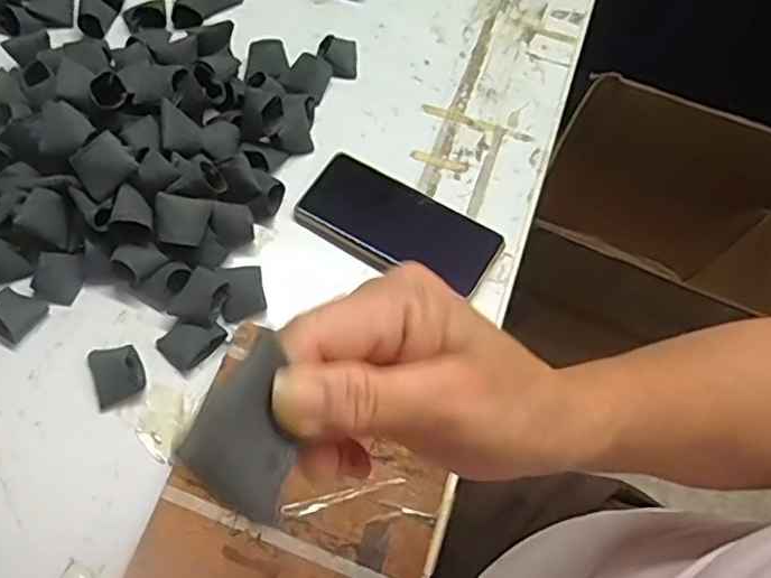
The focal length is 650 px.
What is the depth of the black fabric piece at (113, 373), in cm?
48.0
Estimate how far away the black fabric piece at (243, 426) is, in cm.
17.4
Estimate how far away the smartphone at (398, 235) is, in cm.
53.1
